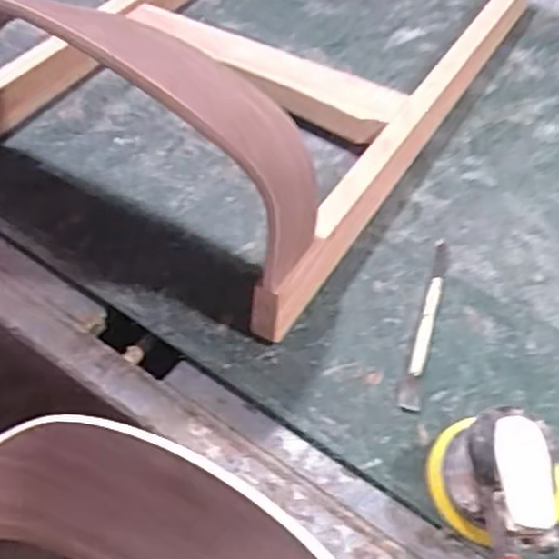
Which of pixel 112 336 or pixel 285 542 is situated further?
pixel 112 336

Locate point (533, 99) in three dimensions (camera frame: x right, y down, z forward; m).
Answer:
(0.341, -0.242, 0.906)

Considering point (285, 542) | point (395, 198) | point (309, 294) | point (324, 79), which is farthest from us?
point (324, 79)

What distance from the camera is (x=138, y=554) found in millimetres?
656

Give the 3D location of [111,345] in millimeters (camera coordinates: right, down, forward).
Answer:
(-170, 67, 719)

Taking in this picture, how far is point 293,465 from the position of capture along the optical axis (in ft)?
2.048

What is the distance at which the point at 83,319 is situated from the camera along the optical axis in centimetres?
73.8

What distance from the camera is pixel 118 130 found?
905mm

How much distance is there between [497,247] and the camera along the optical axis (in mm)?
749

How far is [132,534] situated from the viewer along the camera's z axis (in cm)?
65.4

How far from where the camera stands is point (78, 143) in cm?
90.6

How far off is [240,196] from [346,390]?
0.284 m

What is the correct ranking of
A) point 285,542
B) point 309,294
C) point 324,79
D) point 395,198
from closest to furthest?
1. point 285,542
2. point 309,294
3. point 395,198
4. point 324,79

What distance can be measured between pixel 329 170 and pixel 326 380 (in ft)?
0.939

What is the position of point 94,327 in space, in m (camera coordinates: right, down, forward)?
(-0.192, 0.050, 0.738)

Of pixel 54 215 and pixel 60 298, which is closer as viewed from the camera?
pixel 60 298

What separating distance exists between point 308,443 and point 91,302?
0.279 metres

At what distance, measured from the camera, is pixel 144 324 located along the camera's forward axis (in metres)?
0.724

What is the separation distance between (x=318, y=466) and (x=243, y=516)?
0.078m

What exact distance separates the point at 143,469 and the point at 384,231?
0.358 meters

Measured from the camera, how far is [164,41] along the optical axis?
667 mm

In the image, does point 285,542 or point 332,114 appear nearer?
point 285,542

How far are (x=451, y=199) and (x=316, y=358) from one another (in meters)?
0.263
